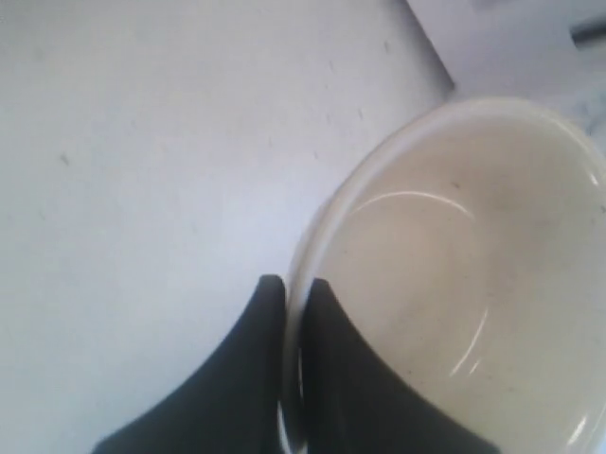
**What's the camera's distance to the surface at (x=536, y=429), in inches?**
about 5.9 inches

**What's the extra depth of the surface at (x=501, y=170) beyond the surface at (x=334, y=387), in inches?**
about 3.1 inches

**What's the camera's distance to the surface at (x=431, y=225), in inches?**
about 6.5 inches

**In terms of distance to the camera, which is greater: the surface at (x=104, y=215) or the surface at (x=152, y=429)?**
the surface at (x=104, y=215)

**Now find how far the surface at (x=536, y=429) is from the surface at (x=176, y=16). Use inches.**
about 8.4 inches

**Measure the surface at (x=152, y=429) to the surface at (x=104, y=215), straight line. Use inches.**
about 5.5 inches

